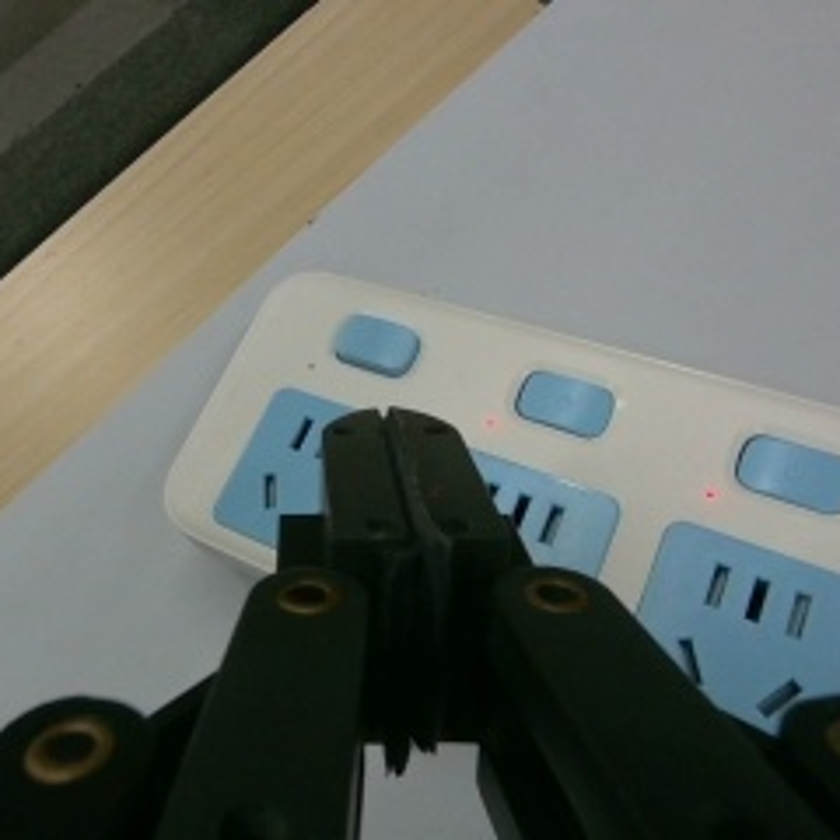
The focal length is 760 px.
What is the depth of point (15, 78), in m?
1.505
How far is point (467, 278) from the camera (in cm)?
20.7
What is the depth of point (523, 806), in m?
0.067
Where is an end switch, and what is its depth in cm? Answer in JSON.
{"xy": [376, 344], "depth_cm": 16.8}
